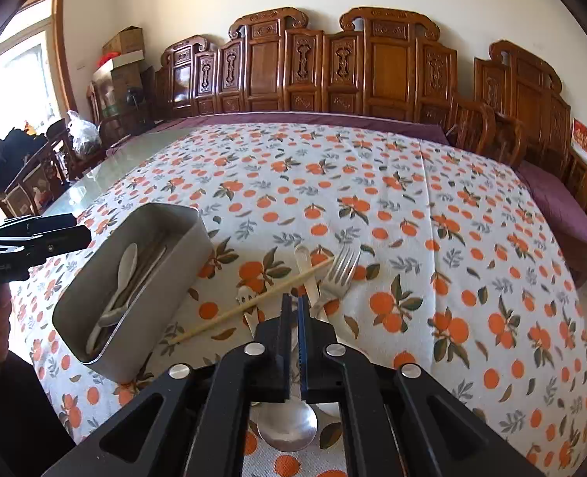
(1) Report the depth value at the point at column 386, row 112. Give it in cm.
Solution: 104 cm.
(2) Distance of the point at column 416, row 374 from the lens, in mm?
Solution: 60 mm.
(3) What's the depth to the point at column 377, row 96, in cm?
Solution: 101 cm.
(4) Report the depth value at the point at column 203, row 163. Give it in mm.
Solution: 488 mm.
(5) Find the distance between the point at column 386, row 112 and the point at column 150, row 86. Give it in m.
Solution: 1.88 m.
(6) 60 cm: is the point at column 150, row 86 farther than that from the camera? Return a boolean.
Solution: True
